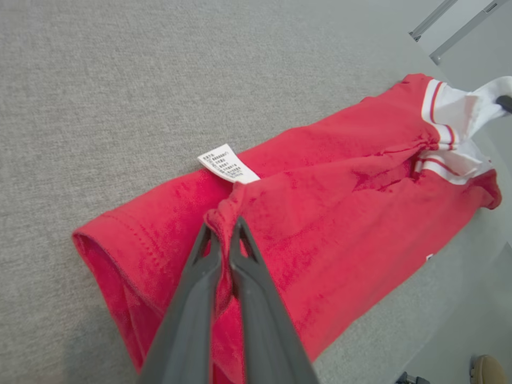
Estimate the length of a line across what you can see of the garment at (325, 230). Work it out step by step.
Actual span: about 12.9 cm
Edge pixels: (282, 132), (362, 314)
Span in pixels = sqrt((362 - 282)^2 + (314 - 132)^2) = 199 px
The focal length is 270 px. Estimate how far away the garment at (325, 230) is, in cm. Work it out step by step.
Depth = focal length * actual span / span in pixels = 270 * 12.9 / 199 = 17.5 cm
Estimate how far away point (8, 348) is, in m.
0.095
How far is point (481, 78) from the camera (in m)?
0.919
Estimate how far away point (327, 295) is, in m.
0.152
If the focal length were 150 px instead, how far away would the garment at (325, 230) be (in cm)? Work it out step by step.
Depth = focal length * actual span / span in pixels = 150 * 12.9 / 199 = 9.7 cm
